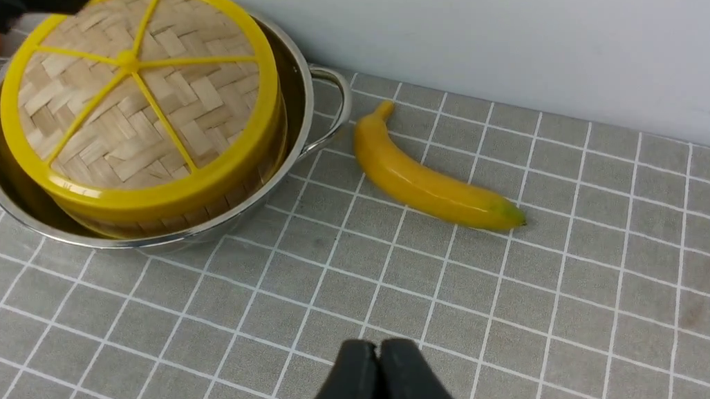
Q: distance camera the pot near (298, 80)
Report lengths in meters. Return JSON.
A: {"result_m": 0.565}
Q: Need depth of the spot at (189, 83) from the camera. Report lengths in meters. Return JSON.
A: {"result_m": 0.509}
Q: What's the range from the camera to the spot at (164, 134), in meters? Return JSON.
A: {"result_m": 0.491}
Q: How much distance separates the camera from the spot at (21, 60), in meters? Return JSON.
A: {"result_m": 0.530}
Q: Estimate depth: the spot at (285, 343). Report lengths in meters. Return JSON.
A: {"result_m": 0.503}
